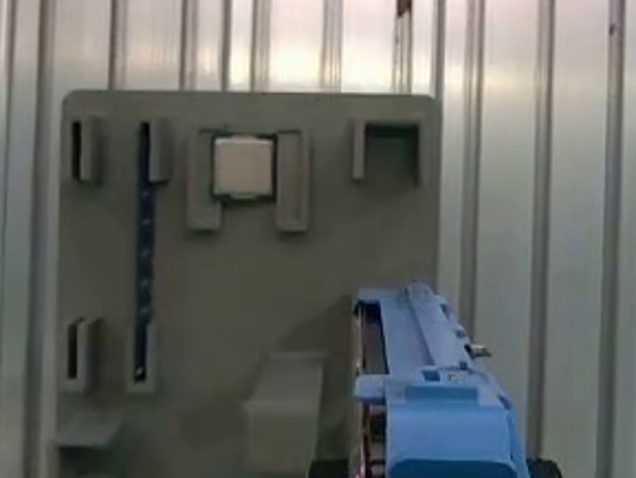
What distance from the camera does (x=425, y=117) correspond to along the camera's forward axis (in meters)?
0.472

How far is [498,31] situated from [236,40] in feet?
0.482

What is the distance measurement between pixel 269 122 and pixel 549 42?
16.4cm

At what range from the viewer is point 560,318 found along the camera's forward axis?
0.487 metres

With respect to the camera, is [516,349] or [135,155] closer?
[135,155]

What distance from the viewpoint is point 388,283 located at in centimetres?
47.5

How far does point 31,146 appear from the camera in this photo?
0.494 metres

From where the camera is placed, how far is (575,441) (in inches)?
19.35

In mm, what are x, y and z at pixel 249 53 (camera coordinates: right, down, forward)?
(-38, -104, 485)

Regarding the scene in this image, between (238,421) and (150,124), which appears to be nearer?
(150,124)

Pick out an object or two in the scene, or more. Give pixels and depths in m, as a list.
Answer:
- grey fixture plate [135, 373]: 0.468 m
- disk [432, 474]: 0.126 m

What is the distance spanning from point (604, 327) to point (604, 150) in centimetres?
9.9

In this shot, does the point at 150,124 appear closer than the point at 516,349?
Yes

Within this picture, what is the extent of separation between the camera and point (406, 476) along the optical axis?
12.6 centimetres

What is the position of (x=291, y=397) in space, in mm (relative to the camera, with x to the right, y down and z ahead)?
(-10, 63, 357)

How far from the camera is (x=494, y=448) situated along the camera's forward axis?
0.418 feet

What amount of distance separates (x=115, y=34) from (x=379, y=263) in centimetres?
19.6

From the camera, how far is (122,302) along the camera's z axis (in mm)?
488
